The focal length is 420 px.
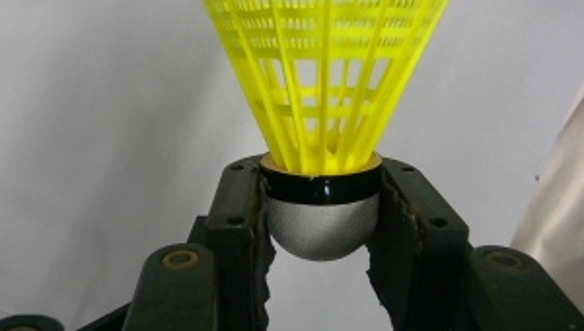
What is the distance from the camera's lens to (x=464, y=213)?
0.230 metres

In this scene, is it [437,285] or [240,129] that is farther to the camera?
[240,129]

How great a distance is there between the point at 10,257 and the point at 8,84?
77mm

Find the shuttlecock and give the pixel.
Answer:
(324,53)

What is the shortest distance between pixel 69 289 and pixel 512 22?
0.262 meters

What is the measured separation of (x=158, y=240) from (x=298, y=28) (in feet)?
0.518

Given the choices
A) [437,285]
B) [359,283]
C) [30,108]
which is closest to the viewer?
[437,285]

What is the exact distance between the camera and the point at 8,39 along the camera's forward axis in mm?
181

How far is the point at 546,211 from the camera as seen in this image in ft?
0.889

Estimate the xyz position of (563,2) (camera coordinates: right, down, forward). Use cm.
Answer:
(14.8, -8.8, 23.6)

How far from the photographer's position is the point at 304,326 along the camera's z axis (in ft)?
0.704

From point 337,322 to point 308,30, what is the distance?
186 mm

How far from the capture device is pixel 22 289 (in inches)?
7.30

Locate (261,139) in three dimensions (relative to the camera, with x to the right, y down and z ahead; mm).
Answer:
(-15, -13, 205)

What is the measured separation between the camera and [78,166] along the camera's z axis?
18.9 cm

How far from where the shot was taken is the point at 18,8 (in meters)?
0.182

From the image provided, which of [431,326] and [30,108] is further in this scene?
[30,108]

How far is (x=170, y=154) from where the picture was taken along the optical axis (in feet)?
0.647
